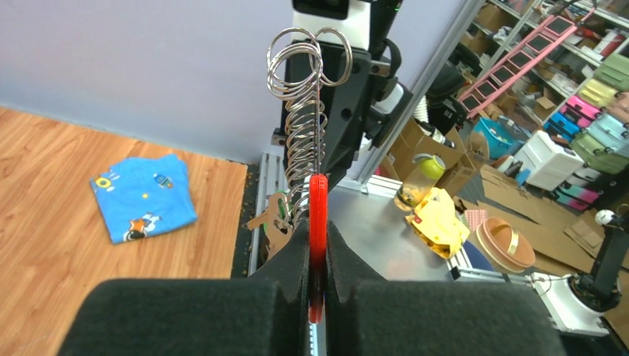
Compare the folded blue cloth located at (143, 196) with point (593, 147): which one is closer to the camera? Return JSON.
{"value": "folded blue cloth located at (143, 196)"}
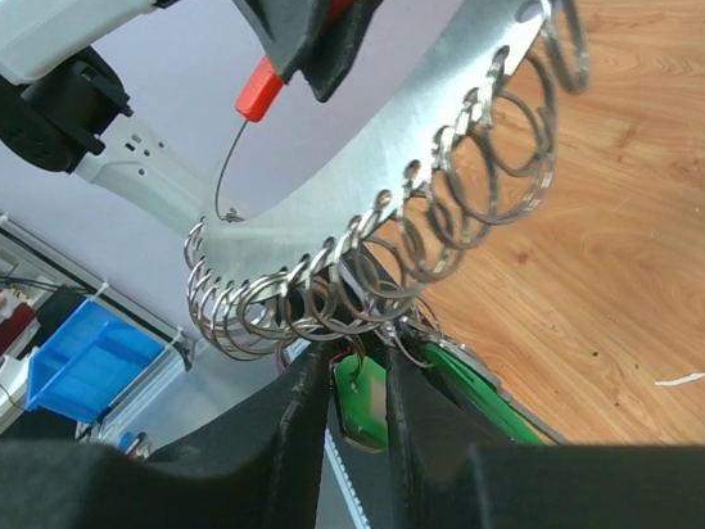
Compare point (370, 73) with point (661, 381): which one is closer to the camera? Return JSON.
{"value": "point (661, 381)"}
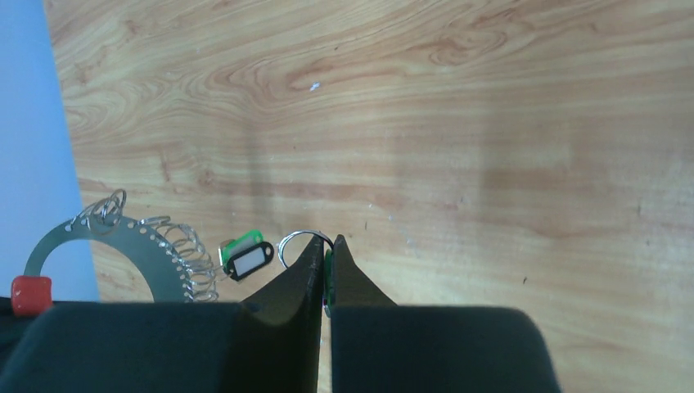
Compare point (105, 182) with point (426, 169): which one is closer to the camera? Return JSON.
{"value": "point (426, 169)"}
